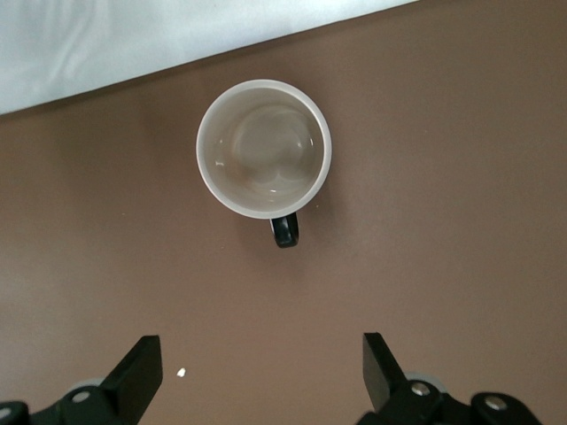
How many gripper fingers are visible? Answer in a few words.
Two gripper fingers
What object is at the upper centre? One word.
Mug
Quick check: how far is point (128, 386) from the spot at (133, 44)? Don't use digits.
Three hundred ten millimetres.
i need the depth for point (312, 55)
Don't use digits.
Three hundred eight millimetres.
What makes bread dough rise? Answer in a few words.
Gas from yeast
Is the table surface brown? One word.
Yes
